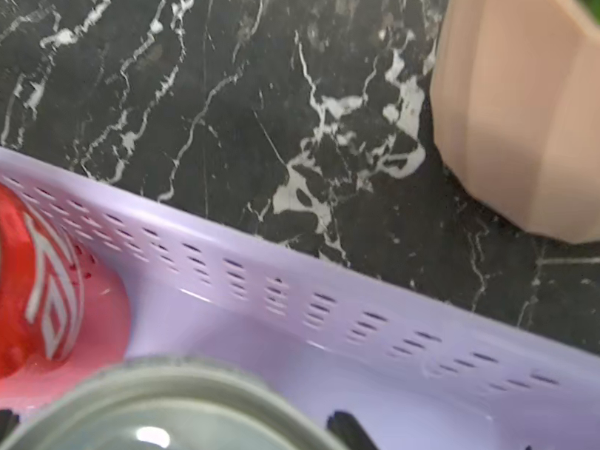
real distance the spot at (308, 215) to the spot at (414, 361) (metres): 0.075
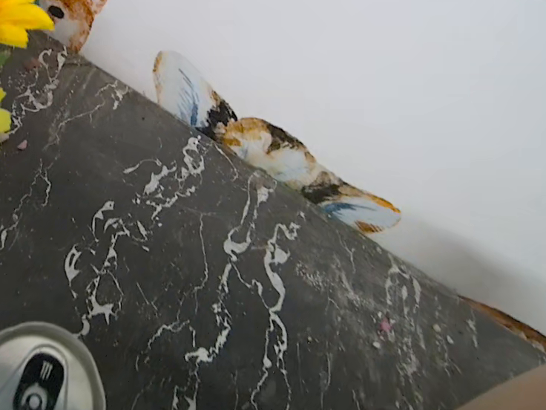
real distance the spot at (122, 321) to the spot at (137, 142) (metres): 0.164
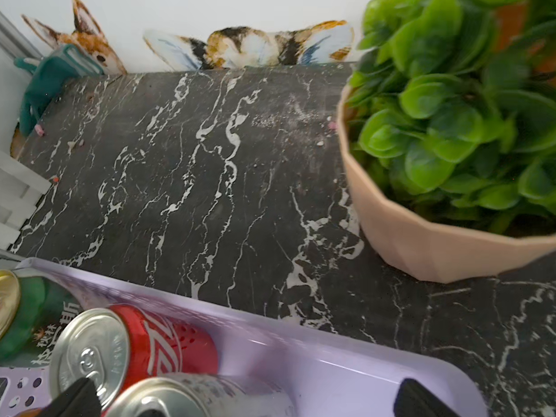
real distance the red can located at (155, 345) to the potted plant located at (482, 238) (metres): 0.175
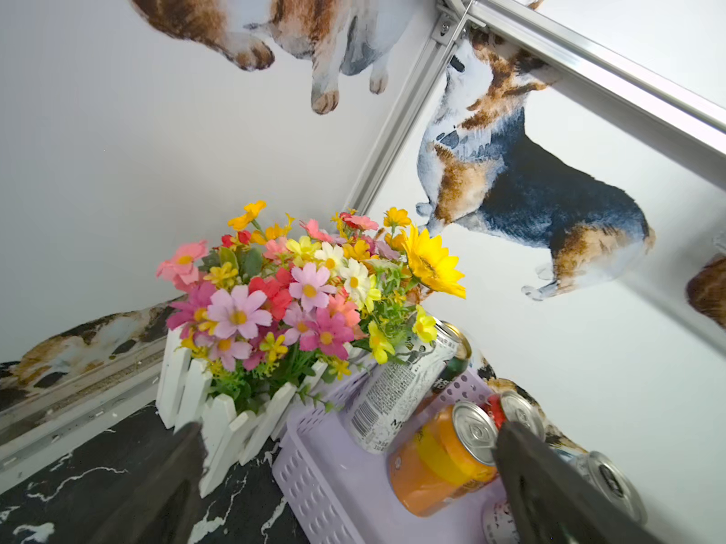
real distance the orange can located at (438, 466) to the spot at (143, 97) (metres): 0.356
